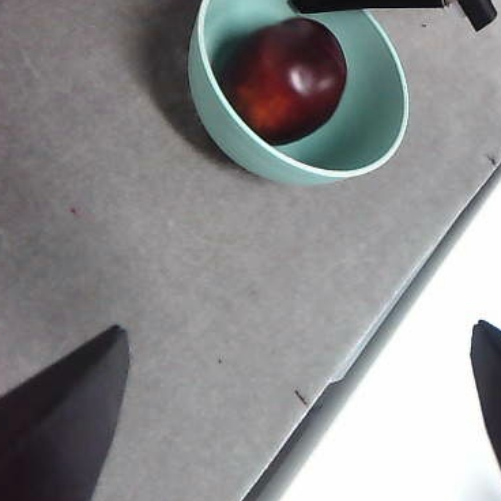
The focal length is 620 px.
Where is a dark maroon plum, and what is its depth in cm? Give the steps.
Position in the image: (281, 81)
Opposite edges: (254, 32), (323, 124)
Size in pixels = sqrt((323 - 254)**2 + (124 - 32)**2) = 115 px
Real size ~ 5.8 cm
Distance = focal length * real size / size in pixels = 620 * 5.8 / 115 = 31.3 cm
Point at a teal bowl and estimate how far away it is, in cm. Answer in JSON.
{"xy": [380, 136], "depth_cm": 32.0}
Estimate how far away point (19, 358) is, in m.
0.26
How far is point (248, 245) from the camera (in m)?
0.32
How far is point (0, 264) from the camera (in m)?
0.26
